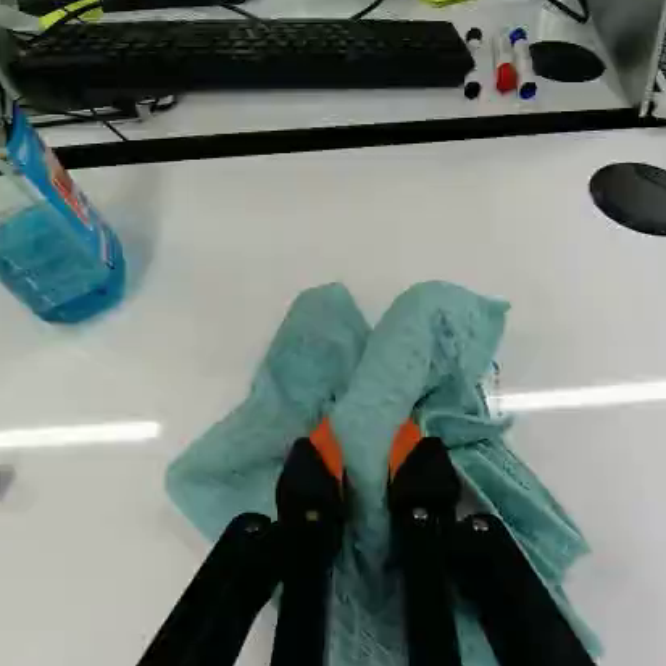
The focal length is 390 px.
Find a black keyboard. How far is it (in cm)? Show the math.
Position in the image: (124, 60)
Endpoints: (11, 67), (462, 44)
Apparent size = sqrt((462 - 11)**2 + (67 - 44)**2) = 452 px
Actual size ~ 43.1 cm
Depth = focal length * actual size / apparent size = 390 * 43.1 / 452 = 37.2 cm
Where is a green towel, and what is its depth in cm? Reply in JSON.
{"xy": [421, 363], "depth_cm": 16.7}
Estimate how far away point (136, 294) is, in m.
0.264
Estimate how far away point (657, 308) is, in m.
0.258
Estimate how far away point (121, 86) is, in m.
0.361
